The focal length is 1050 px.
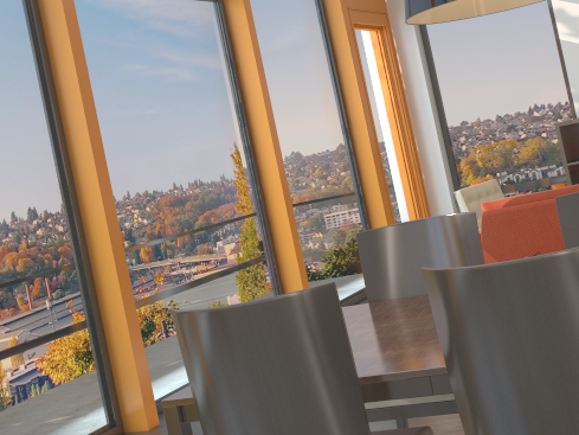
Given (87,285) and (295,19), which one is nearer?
(87,285)

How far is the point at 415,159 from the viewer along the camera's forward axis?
10704 mm

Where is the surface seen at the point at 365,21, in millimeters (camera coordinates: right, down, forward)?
(738, -1903, 10108)

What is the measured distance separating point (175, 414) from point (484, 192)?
18.7 ft

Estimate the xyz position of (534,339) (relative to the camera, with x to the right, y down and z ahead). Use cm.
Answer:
(52, 26, 224)

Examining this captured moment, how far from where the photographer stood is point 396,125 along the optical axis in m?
10.7

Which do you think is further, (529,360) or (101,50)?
(101,50)

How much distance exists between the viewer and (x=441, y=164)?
35.3ft

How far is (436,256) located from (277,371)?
60.5 inches

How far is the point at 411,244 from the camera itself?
3.98 meters

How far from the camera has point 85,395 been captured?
587cm

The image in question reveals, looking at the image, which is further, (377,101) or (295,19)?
(377,101)

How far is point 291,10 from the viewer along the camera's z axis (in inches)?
358

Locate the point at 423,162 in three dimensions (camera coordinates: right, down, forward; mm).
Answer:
(1388, -563, 10835)

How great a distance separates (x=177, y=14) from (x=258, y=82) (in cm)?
88

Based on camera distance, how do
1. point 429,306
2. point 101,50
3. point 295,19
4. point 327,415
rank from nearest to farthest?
point 327,415 < point 429,306 < point 101,50 < point 295,19

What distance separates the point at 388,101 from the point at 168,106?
399 centimetres

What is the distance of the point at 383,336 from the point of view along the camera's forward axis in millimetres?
3156

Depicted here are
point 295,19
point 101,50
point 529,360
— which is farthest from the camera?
point 295,19

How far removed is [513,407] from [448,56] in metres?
8.79

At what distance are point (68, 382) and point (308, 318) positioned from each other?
11.5 feet

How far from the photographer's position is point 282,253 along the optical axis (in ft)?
26.2

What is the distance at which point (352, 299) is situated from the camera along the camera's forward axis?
29.9ft
